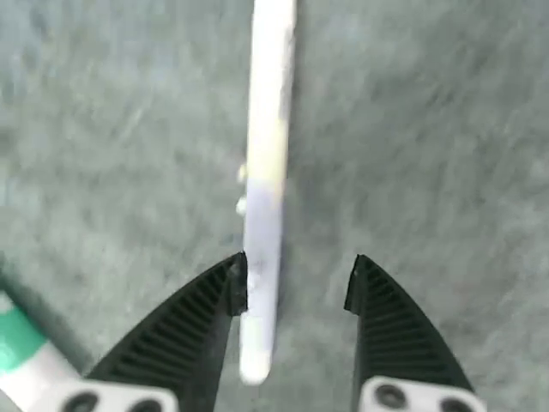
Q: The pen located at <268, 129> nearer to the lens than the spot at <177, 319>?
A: No.
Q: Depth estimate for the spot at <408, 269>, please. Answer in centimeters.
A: Approximately 14.3 centimeters.
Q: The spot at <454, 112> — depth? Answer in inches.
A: Approximately 5.0 inches.
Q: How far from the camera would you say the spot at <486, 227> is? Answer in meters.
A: Approximately 0.139 meters.
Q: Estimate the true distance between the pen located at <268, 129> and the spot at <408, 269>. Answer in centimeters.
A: Approximately 7.3 centimeters.
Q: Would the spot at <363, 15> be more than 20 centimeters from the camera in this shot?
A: No.
